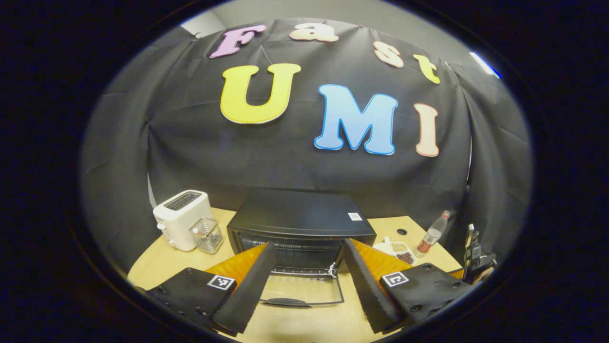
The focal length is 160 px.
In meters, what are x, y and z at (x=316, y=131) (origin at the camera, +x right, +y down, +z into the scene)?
(0.046, -0.190, 0.562)

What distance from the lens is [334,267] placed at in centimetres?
33.8

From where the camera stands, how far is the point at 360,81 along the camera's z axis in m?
0.505

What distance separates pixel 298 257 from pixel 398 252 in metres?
0.360

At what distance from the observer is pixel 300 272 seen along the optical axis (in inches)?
13.18

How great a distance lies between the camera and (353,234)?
0.982ft

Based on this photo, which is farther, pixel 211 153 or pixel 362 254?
pixel 211 153

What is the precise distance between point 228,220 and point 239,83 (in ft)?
2.202

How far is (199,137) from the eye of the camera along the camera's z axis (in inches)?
21.46

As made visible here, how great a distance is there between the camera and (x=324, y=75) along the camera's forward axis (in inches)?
19.69

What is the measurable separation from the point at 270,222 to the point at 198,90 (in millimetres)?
729

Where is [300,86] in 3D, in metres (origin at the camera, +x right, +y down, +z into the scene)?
(-0.017, -0.401, 0.511)

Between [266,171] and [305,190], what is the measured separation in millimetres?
184

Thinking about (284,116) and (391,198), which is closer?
(284,116)

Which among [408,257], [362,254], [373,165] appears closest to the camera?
[362,254]

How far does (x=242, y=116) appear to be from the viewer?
0.529 m

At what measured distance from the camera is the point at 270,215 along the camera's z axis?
1.171 ft

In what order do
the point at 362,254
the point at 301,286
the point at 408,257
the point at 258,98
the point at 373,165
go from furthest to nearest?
the point at 373,165 > the point at 258,98 > the point at 408,257 > the point at 301,286 > the point at 362,254

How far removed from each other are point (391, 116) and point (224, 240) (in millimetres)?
882

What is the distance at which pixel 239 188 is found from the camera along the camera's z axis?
2.066ft

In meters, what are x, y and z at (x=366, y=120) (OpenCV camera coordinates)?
(0.254, -0.255, 0.549)

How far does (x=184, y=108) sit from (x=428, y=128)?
1.212m

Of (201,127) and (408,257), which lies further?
(201,127)
